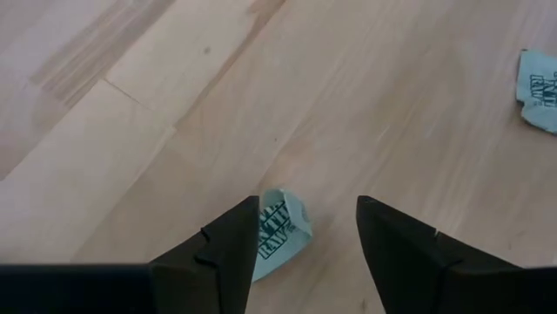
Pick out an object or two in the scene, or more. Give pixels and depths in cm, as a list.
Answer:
- pale green packet (280, 228): 12.4 cm

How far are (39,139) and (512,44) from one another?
0.846ft

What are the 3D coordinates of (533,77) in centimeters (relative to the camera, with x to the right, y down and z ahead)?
(14.4, -4.7, 15.8)

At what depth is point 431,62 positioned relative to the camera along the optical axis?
0.515 feet

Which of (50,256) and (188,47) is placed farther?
(188,47)

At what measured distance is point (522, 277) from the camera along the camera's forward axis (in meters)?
0.04

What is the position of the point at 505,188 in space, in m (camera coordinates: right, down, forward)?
(0.115, 0.015, 0.143)

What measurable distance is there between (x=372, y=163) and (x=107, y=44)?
14.7cm

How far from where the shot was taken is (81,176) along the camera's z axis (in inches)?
4.98

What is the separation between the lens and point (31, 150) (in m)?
0.13

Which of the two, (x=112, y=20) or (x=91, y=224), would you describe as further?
(x=112, y=20)

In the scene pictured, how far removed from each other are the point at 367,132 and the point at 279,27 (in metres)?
0.07

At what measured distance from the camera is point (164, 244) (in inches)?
4.84

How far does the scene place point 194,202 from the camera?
0.13 meters

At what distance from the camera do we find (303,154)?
0.14 m

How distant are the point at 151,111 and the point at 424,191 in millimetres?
139

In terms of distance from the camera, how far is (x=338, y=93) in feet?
0.48
